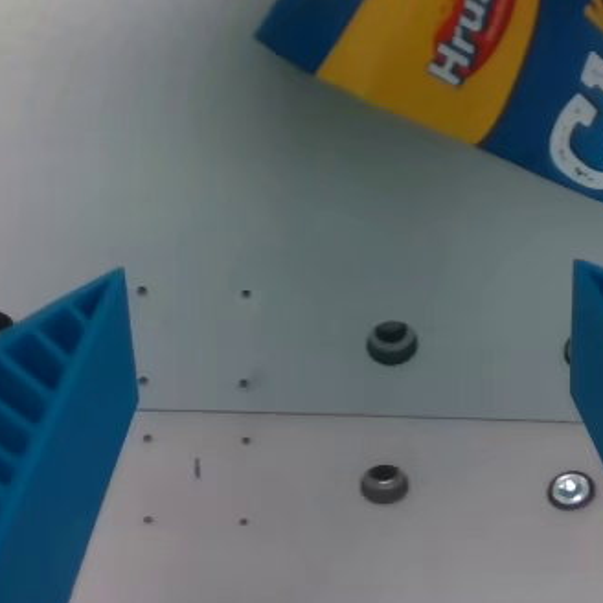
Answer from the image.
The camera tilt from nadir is 27°.
